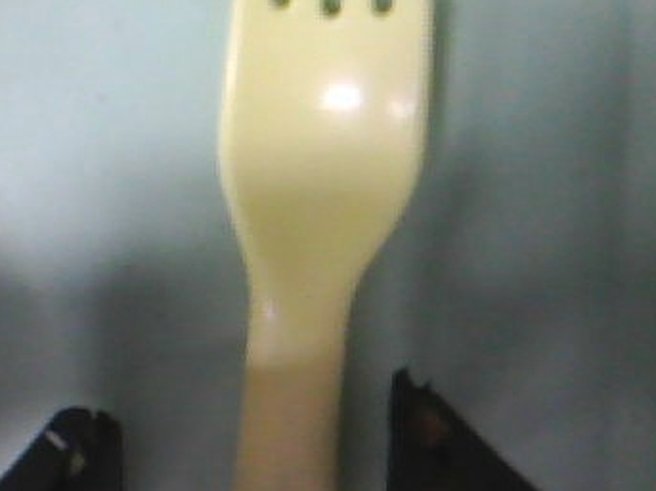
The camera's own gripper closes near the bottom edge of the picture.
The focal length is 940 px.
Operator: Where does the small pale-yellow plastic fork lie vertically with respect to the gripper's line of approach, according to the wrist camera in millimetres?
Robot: 42 millimetres up
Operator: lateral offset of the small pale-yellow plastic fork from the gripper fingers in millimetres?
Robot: 8 millimetres to the right
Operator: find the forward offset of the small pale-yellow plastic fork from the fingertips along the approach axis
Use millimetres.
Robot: 13 millimetres
